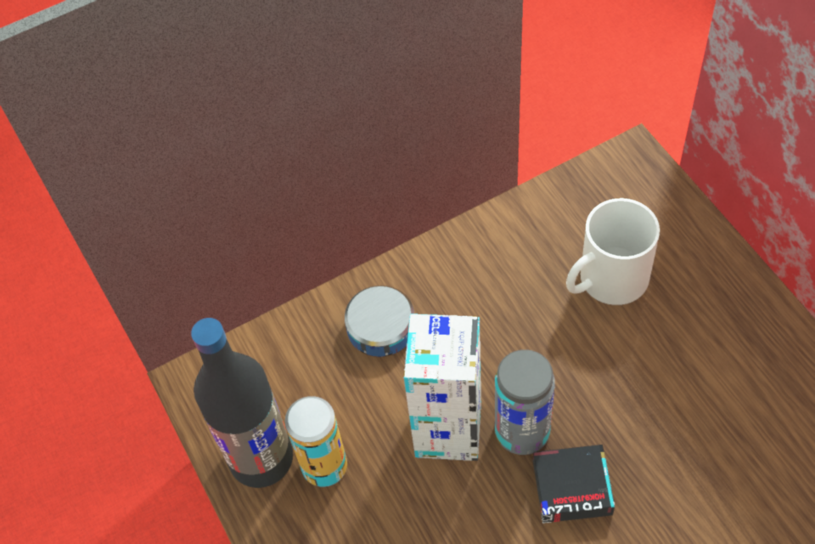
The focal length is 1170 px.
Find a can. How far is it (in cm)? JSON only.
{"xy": [379, 320], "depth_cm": 140.6}
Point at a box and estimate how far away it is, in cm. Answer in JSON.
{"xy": [444, 386], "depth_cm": 118.3}
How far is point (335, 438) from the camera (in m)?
1.258
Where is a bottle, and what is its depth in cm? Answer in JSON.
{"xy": [240, 409], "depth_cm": 117.9}
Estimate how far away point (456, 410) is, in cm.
122.9
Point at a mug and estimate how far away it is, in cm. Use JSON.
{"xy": [621, 239], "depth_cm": 146.0}
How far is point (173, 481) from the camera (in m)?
2.357
